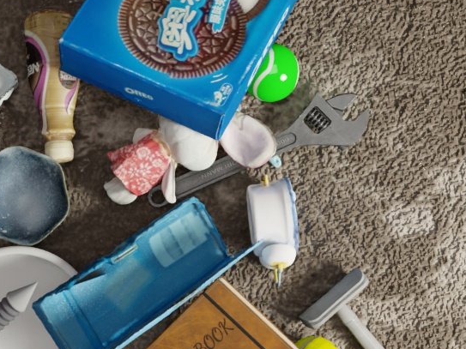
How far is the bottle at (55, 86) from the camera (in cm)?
90.1
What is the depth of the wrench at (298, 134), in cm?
91.4
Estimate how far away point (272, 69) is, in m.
0.873
